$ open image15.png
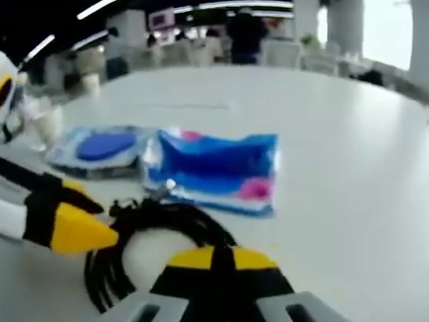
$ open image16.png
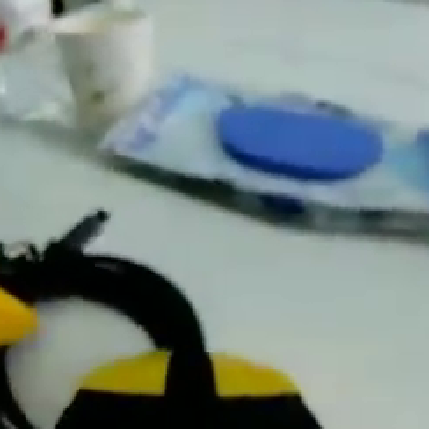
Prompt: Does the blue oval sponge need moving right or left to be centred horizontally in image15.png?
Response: Right.

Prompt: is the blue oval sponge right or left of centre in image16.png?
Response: Right.

